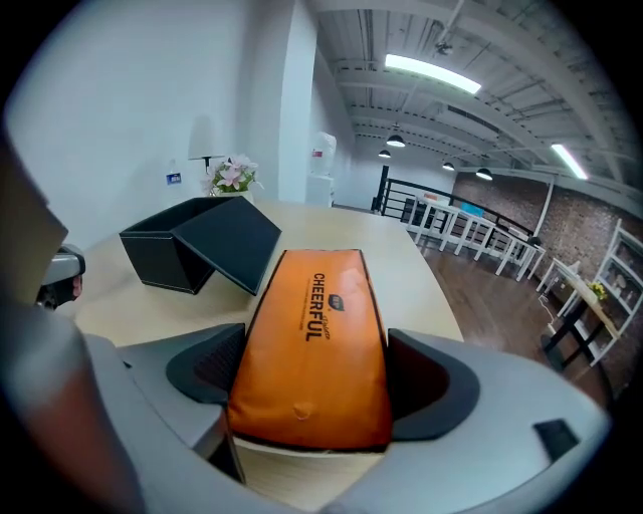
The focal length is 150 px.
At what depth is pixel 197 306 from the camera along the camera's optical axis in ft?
0.503

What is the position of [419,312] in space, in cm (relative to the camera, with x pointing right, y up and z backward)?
(13.3, -7.7, -17.4)

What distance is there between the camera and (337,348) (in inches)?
2.97

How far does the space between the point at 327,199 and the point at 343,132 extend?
9.654ft

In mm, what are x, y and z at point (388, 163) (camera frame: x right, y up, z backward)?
(2133, 2846, -4043)

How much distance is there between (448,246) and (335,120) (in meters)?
3.421

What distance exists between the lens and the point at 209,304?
16.0cm

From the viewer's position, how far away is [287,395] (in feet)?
0.204

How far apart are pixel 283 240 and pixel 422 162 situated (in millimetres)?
5456

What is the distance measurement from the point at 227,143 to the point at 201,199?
0.772 meters

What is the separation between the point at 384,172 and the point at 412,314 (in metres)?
3.899

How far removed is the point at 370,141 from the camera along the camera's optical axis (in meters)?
3.875

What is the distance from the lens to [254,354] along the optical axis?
0.072 metres

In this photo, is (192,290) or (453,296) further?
(453,296)

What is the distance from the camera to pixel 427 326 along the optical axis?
6.05 inches

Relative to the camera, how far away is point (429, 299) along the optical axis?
196 millimetres

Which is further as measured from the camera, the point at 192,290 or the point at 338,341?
the point at 192,290

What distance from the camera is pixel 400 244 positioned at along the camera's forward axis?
36.6cm

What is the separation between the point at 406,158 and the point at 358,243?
5.201 m

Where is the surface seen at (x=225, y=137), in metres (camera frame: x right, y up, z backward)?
(-0.565, 0.713, -0.691)

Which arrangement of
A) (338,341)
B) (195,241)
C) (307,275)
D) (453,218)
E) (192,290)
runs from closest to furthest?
(338,341)
(307,275)
(195,241)
(192,290)
(453,218)

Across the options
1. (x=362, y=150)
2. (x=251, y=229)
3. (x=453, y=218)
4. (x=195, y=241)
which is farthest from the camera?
(x=362, y=150)

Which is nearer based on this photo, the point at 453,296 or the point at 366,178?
the point at 453,296
